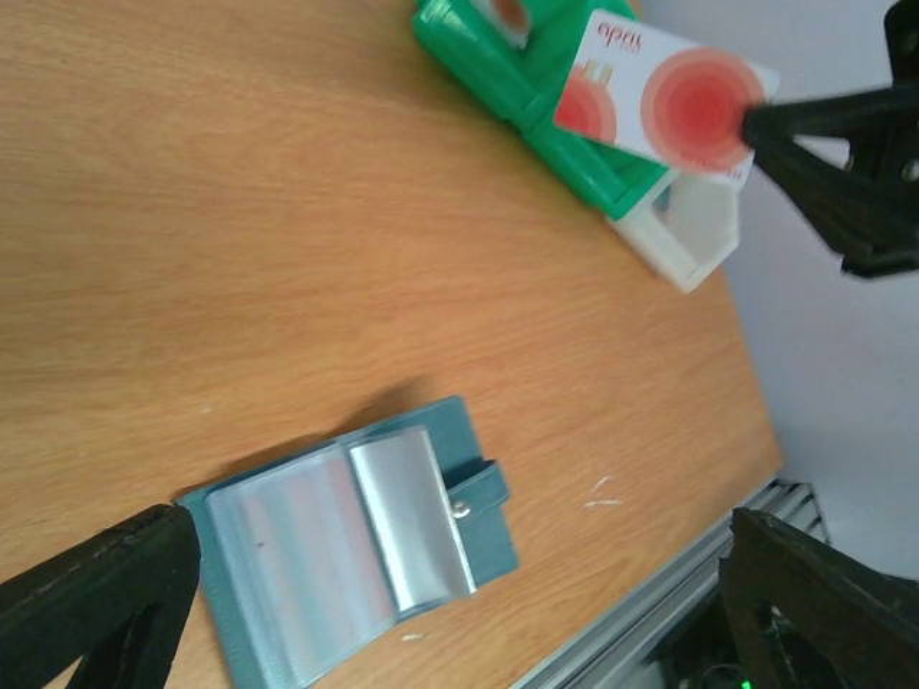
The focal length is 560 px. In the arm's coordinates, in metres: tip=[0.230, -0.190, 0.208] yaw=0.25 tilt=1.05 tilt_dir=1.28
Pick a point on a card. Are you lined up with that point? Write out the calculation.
Card: pixel (652, 94)
Where the gripper would land if lowered vertically: (145, 549)
Error right in the picture ≈ 0.111 m
Error up in the picture ≈ 0.179 m
Picture right, in the arm's axes = (cos(yaw), sin(yaw)) = (cos(0.25), sin(0.25)) = (0.969, 0.247)
Picture up, in the arm's axes = (-sin(yaw), cos(yaw)) = (-0.247, 0.969)
Move = error right * picture right + error up * picture up = 0.111 * (0.969, 0.247) + 0.179 * (-0.247, 0.969) = (0.063, 0.201) m
Target = tip + move = (0.230, -0.190) + (0.063, 0.201) = (0.293, 0.011) m
Length of the move = sqrt(0.063^2 + 0.201^2) = 0.211 m
Lined up (within 0.02 m)? 0.211 >= 0.02, so no
